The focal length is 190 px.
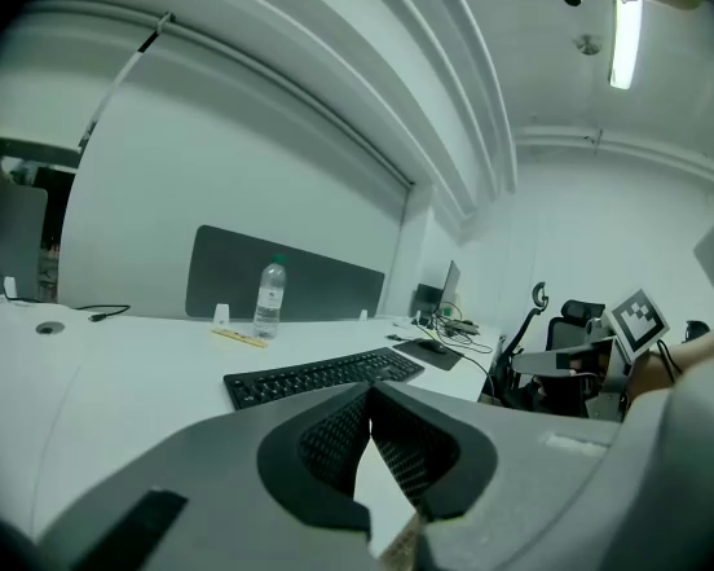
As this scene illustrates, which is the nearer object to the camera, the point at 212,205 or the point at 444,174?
the point at 212,205

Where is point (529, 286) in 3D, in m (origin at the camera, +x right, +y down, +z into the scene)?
(1.773, 0.022, 1.583)

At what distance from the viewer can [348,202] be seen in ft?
3.536

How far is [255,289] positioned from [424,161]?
4.426 ft

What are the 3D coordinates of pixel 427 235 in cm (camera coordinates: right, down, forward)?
(52.9, -38.2, 138.4)

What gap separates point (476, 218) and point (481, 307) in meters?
1.054

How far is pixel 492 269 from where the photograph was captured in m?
1.844

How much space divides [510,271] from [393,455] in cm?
231.0

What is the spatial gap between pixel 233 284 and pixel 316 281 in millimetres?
279

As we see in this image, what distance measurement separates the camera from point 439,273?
1.770 m

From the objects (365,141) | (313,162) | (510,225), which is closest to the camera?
(313,162)

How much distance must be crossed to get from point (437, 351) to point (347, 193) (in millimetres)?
938

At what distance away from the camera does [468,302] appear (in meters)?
1.964

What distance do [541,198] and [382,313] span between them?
2.206 meters

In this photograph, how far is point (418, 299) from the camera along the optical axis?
1.345 metres

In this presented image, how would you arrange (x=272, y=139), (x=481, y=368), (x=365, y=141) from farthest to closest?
(x=365, y=141)
(x=272, y=139)
(x=481, y=368)

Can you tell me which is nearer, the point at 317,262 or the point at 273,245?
the point at 273,245

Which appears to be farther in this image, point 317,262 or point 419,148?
point 419,148

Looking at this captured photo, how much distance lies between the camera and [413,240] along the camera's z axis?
1406 millimetres

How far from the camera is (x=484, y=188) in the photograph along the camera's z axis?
194.7cm

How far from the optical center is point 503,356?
1096mm

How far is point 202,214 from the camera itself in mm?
604

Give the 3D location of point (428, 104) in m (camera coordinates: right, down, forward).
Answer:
(0.439, -1.170, 0.925)
